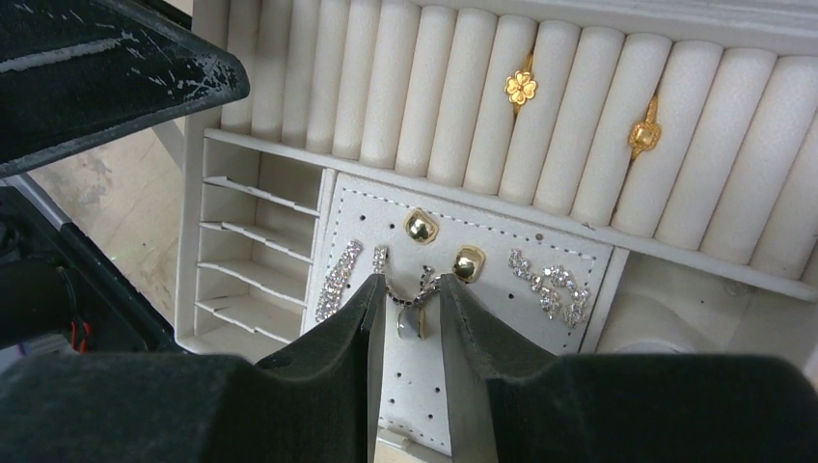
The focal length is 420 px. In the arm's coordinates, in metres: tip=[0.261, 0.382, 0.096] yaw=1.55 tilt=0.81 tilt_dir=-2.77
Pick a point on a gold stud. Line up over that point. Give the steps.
Gold stud: at (419, 226)
Going straight down, the gripper lands at: (415, 278)
Offset right in the picture ≈ 0.001 m
Offset up in the picture ≈ 0.019 m
Picture right, in the arm's axes = (cos(yaw), sin(yaw)) = (cos(1.55), sin(1.55)) = (0.021, 1.000)
Picture up, in the arm's axes = (-sin(yaw), cos(yaw)) = (-1.000, 0.021)
Move = offset right · picture right + offset up · picture up = 0.001 · (0.021, 1.000) + 0.019 · (-1.000, 0.021) = (-0.019, 0.001) m
New position = tip + move = (0.261, 0.382) + (-0.019, 0.001) = (0.242, 0.383) m
Distance to move = √((-0.019)² + 0.001²) = 0.019 m
Lined up before the move (within 0.02 m)? 0.019 < 0.02, so yes
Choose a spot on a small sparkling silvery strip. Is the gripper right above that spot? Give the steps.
Small sparkling silvery strip: at (555, 275)
Going straight down, the gripper lands at: (415, 278)
Offset right in the picture ≈ 0.048 m
Offset up in the picture ≈ 0.005 m
Picture right, in the arm's axes = (cos(yaw), sin(yaw)) = (cos(1.55), sin(1.55)) = (0.021, 1.000)
Picture up, in the arm's axes = (-sin(yaw), cos(yaw)) = (-1.000, 0.021)
Move = offset right · picture right + offset up · picture up = 0.048 · (0.021, 1.000) + 0.005 · (-1.000, 0.021) = (-0.004, 0.048) m
New position = tip + move = (0.261, 0.382) + (-0.004, 0.048) = (0.257, 0.430) m
Distance to move = √((-0.004)² + 0.048²) = 0.048 m
Lined up (within 0.02 m)? 0.048 ≥ 0.02, so no
